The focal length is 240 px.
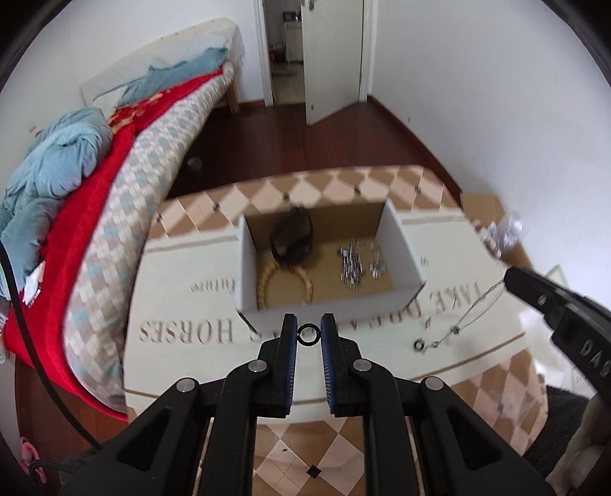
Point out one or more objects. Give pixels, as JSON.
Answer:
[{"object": "black ring", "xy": [308, 334]}]

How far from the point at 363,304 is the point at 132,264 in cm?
42.2

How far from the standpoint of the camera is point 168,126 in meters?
0.604

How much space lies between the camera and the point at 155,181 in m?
0.471

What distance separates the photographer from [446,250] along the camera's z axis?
1.027ft

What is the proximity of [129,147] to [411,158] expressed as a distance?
142.2 cm

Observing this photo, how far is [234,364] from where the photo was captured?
23.6 centimetres

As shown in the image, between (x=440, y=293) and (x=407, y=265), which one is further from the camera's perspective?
(x=440, y=293)

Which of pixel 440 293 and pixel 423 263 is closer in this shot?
pixel 440 293

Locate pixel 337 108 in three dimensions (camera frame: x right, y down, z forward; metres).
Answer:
(0.243, -1.214, 1.606)

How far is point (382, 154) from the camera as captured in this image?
1.251 m

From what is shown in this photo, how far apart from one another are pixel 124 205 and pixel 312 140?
1217mm

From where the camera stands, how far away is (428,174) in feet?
1.386

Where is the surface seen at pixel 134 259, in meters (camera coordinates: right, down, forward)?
(-0.341, 0.001, 0.374)

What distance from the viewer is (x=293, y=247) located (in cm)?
29.8

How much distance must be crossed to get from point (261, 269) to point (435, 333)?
0.779 ft

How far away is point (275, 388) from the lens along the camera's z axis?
7.3 centimetres

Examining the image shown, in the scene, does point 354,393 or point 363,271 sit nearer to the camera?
point 354,393
